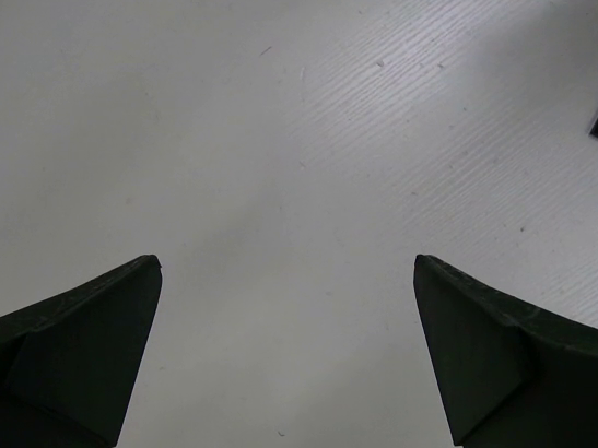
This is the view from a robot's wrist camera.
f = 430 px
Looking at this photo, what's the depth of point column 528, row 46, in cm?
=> 28.1 centimetres
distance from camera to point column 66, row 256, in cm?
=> 32.7 centimetres
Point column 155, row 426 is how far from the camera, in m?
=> 0.315 metres
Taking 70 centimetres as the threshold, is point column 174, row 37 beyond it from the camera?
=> no
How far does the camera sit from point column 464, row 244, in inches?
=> 11.2 inches
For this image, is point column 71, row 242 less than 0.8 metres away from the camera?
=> yes
